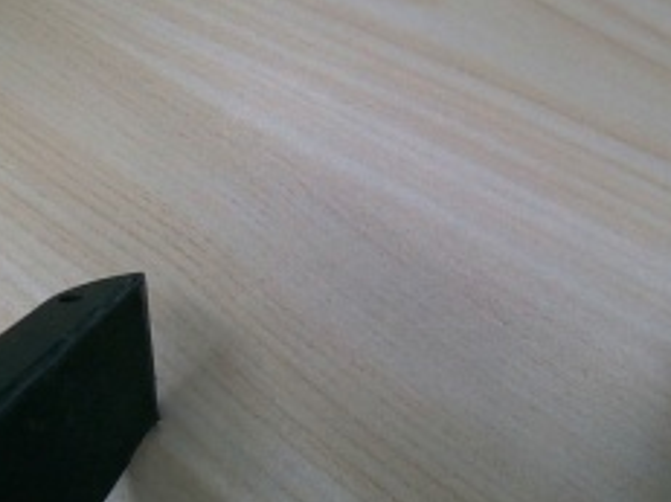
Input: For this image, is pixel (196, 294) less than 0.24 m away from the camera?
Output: yep
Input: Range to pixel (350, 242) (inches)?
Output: 4 in
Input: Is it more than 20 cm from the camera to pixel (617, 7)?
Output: nope
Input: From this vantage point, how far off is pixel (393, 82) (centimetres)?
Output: 13 cm
